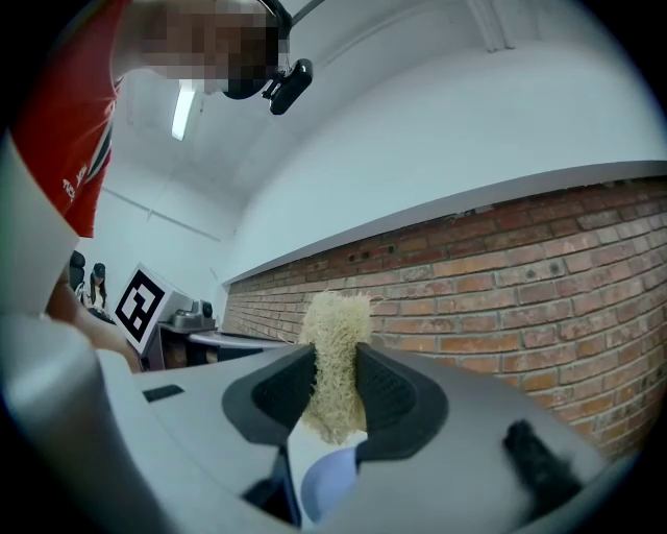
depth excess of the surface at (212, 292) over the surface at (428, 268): 5.2ft.
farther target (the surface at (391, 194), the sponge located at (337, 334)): The surface at (391, 194).
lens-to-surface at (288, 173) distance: 4.9ft.
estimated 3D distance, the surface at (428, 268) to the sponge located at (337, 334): 1.7ft.
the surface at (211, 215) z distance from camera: 7.3ft.
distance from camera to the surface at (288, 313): 3.1ft.
